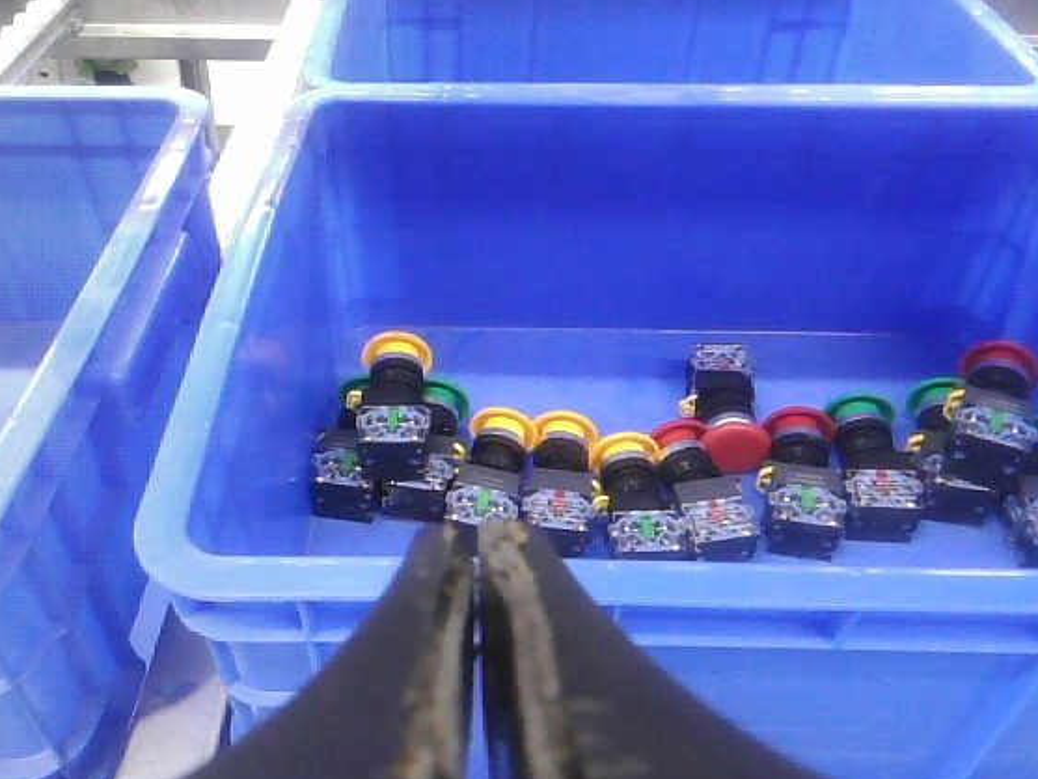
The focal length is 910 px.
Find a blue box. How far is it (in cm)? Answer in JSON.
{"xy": [716, 27], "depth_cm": 77.7}
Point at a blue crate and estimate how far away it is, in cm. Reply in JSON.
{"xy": [49, 254], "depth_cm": 56.0}
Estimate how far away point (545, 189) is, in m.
0.525
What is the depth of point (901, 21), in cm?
67.7
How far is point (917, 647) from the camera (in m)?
0.279
